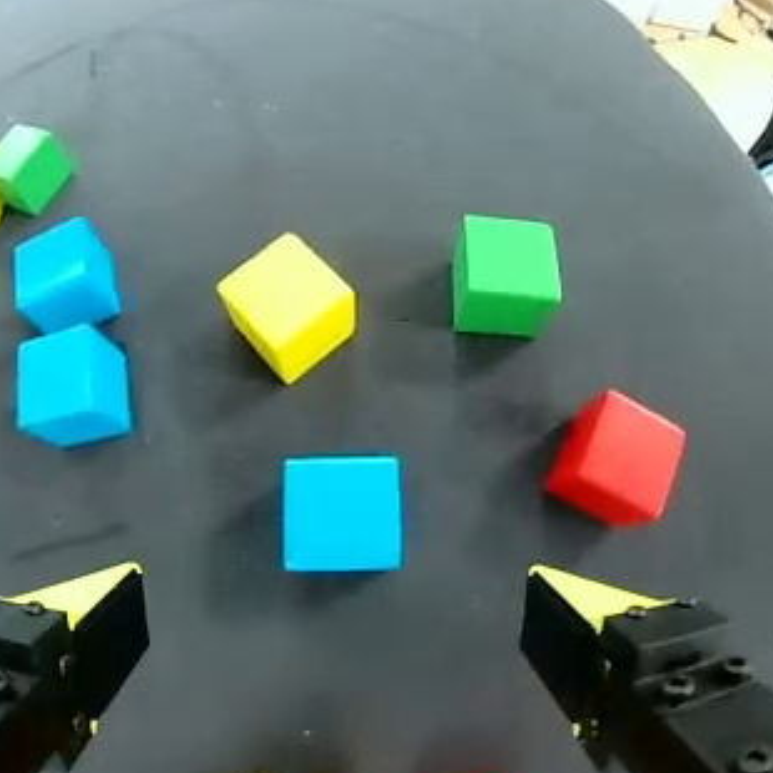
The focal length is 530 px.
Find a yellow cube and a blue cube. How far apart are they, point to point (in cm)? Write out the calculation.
Yellow cube: pixel (285, 297), depth ≈ 15.5 cm
Blue cube: pixel (340, 497), depth ≈ 13.6 cm
Difference across the image ≈ 5.8 cm
Depth difference = 15.5 - 13.6 = 1.9 cm
Total distance = √(difference across the image² + depth difference²) = √(5.8² + 1.9²) = 6.1 cm
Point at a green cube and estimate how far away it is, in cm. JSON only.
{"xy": [504, 258], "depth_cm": 15.6}
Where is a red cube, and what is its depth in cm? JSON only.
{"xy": [617, 465], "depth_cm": 13.3}
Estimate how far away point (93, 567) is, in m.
0.16
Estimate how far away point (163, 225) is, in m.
0.20
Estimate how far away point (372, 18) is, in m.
0.25
